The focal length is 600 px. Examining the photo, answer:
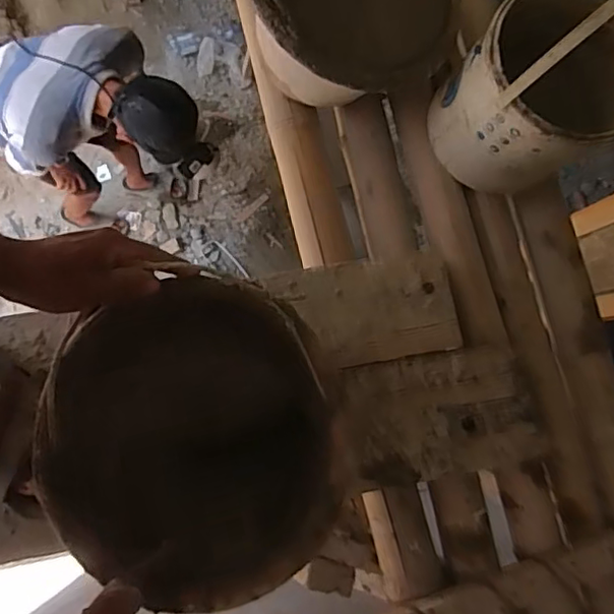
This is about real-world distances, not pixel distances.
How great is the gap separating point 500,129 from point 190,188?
7.486 ft

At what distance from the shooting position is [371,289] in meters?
0.684

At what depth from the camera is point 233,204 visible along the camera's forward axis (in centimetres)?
285.5

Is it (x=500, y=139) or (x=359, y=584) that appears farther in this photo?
(x=359, y=584)

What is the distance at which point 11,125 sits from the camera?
4.686ft

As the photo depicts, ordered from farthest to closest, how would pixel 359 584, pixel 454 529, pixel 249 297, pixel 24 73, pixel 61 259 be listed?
pixel 24 73
pixel 359 584
pixel 454 529
pixel 249 297
pixel 61 259

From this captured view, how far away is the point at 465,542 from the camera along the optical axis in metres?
0.740

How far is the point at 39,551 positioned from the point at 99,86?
114.1 centimetres

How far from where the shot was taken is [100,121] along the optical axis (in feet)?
5.008

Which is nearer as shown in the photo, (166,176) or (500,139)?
(500,139)

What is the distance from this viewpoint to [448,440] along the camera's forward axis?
0.687 meters

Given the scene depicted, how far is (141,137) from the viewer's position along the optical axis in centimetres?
137.5

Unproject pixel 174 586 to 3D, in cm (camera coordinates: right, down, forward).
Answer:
(-10.3, 21.4, 48.6)

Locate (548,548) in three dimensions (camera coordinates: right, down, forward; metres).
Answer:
(0.278, 0.275, 0.735)

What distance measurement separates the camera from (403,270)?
0.689 m

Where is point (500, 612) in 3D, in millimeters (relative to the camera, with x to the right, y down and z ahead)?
(211, 331, 703)

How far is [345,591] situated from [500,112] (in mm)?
600

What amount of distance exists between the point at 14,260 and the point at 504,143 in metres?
0.504

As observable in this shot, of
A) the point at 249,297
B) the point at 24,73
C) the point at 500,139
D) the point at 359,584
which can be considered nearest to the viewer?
the point at 249,297

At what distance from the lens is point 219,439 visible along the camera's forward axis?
1.861 feet

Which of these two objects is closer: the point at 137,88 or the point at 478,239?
the point at 478,239

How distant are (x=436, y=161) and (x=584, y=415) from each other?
0.375 metres

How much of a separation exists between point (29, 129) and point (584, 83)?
1.252m
